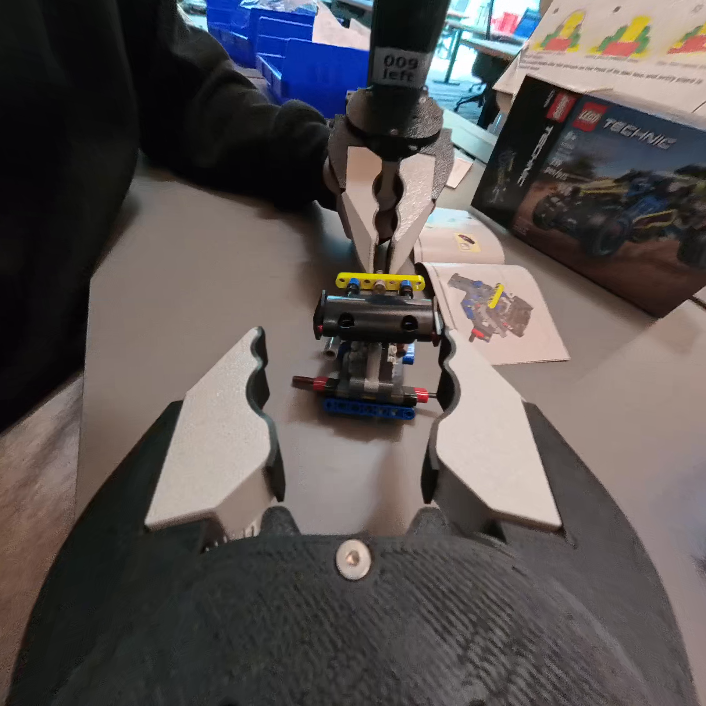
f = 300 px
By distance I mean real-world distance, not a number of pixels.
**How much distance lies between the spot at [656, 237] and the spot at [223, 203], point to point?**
~44.1 centimetres

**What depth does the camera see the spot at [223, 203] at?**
~33.0 centimetres

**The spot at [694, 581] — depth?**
~15.9 centimetres

